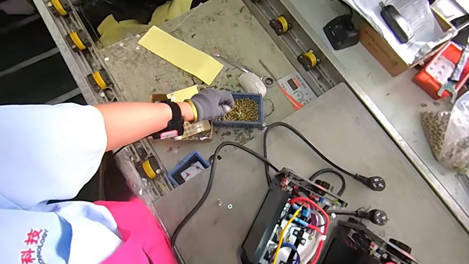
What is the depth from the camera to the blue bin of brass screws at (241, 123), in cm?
65.3
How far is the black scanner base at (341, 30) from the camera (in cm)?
65.8
